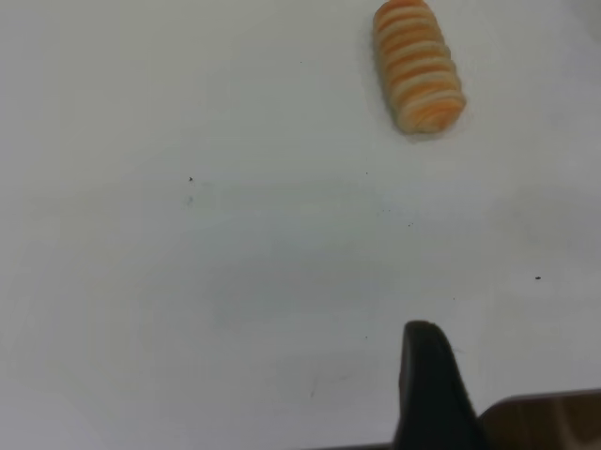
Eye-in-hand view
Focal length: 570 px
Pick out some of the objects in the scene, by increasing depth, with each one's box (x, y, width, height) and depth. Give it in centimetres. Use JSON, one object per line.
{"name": "brown object", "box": [480, 391, 121, 59], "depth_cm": 41.6}
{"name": "orange striped bread roll", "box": [374, 0, 92, 133], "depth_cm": 50.4}

